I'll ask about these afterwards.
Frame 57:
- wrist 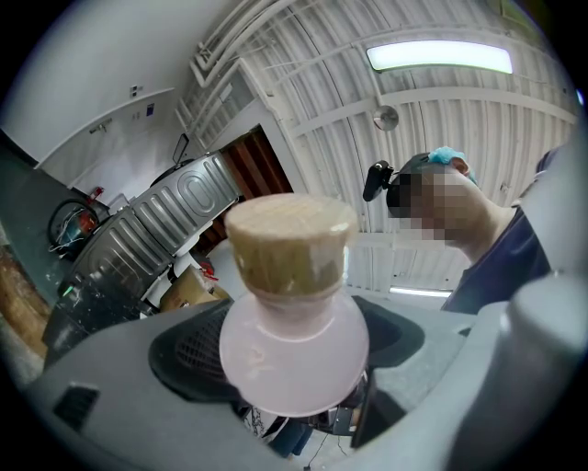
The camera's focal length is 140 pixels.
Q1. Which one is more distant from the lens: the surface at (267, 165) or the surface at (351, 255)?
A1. The surface at (351, 255).

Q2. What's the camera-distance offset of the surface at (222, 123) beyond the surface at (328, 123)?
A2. Approx. 0.59 metres.

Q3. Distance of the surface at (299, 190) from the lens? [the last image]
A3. Approx. 1.79 metres.

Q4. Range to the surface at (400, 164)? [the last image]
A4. Approx. 1.16 metres.

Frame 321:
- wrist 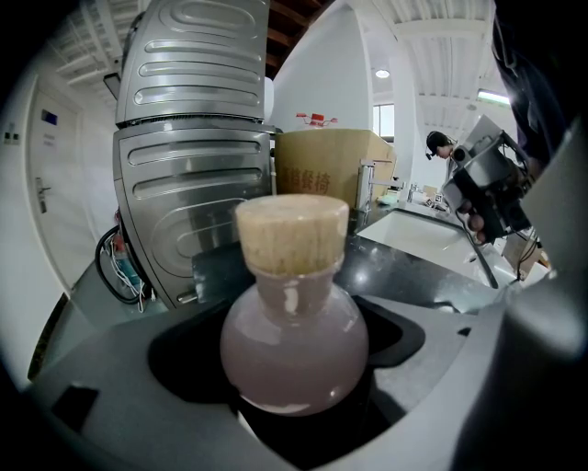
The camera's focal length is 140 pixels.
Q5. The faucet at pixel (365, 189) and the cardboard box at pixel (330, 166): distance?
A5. Approx. 0.19 metres.

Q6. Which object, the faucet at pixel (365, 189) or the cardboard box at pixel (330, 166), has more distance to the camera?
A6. The cardboard box.

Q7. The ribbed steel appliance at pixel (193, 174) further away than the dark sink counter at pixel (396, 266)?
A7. Yep.

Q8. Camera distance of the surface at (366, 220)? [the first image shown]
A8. Approx. 1.88 metres.

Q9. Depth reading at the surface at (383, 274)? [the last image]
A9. Approx. 0.16 metres.

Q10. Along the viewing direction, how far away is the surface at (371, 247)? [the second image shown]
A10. Approx. 0.22 metres.

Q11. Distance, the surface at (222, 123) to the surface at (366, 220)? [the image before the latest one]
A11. Approx. 2.75 metres.

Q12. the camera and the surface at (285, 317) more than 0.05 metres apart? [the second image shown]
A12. Yep.

